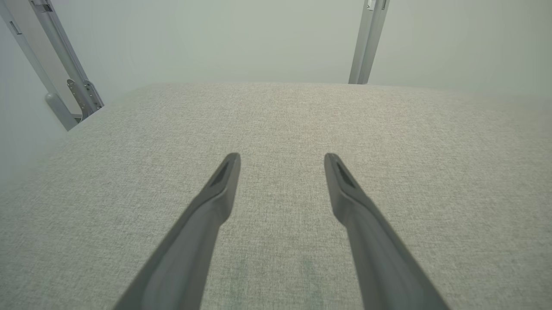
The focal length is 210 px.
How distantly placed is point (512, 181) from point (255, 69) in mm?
670

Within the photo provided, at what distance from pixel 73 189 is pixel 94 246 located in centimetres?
8.3

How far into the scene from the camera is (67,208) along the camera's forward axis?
187mm

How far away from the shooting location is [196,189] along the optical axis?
0.660 feet

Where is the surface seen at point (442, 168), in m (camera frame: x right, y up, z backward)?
(0.174, -0.025, -0.216)

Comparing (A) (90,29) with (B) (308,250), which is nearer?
(B) (308,250)

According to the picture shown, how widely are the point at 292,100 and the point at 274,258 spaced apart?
24.7 centimetres

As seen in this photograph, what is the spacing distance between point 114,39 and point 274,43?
1.804 feet

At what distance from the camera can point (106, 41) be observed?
69.5cm

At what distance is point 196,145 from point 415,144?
10.24 inches

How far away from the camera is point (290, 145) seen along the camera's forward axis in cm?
24.7

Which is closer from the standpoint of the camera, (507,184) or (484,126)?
(507,184)

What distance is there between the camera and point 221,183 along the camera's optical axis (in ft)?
0.269

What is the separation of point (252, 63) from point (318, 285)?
0.680 meters

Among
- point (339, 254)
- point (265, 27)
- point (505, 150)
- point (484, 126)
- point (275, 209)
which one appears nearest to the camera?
point (339, 254)

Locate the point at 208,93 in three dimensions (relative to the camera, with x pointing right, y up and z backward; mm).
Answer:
(-123, 93, -373)

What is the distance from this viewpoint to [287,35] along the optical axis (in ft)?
2.097

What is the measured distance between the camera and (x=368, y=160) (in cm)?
22.7

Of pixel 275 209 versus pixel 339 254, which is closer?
pixel 339 254

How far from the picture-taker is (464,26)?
23.17 inches

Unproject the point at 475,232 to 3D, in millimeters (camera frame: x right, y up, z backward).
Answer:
(163, -73, -164)

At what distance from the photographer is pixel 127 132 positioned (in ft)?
0.918

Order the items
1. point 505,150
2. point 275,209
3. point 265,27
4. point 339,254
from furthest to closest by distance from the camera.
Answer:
point 265,27 > point 505,150 > point 275,209 > point 339,254
